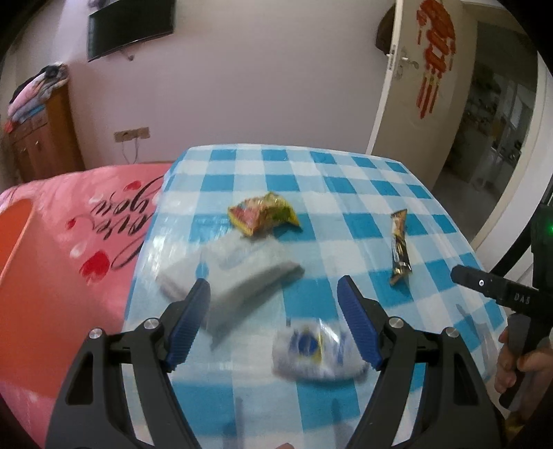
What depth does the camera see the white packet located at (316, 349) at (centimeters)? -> About 16.6 cm.
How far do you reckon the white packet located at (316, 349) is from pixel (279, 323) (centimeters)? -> About 4.7 cm.
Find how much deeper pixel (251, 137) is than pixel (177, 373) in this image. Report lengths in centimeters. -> About 126.7 cm.
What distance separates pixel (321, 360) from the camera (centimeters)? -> About 15.7 cm.
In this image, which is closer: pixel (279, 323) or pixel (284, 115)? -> Pixel (279, 323).
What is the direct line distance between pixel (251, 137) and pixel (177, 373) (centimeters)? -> About 148.1 cm.
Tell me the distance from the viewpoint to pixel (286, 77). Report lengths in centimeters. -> About 111.5 cm.
